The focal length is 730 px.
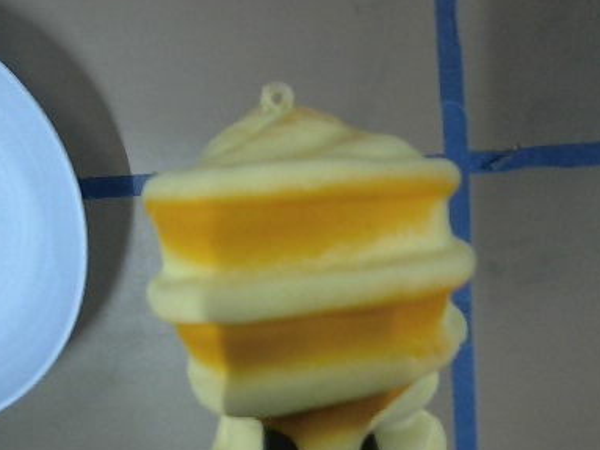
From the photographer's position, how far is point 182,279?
13.0 centimetres

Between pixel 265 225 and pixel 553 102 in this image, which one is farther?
pixel 553 102

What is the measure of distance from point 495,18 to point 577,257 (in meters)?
0.110

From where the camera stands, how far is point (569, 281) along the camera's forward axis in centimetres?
32.7

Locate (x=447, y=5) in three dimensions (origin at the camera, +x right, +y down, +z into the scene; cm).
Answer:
(6.0, -9.0, 29.9)

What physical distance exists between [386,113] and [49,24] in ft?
0.500

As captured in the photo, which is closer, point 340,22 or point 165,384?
point 340,22

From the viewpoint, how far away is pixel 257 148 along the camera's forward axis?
0.134m

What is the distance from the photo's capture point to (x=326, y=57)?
0.308 meters

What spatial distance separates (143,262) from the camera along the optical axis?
34.0 centimetres

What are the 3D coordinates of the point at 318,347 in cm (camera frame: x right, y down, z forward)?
(0.3, 2.1, 12.8)

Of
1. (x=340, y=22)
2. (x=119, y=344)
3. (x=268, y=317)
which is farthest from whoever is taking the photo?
(x=119, y=344)

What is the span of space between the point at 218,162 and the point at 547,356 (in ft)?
0.821

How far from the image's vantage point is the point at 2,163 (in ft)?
1.081

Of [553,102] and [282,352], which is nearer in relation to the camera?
[282,352]

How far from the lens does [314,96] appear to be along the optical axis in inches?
12.30

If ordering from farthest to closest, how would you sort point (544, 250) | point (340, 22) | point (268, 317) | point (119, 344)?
point (119, 344)
point (544, 250)
point (340, 22)
point (268, 317)

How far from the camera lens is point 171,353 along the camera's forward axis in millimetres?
352

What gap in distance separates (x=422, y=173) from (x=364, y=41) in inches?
7.40

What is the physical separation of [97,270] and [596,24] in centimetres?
24.3

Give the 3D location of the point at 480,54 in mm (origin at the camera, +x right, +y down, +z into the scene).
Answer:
(74, -71, 303)

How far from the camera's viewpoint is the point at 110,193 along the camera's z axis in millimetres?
332

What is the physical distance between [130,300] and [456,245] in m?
0.239
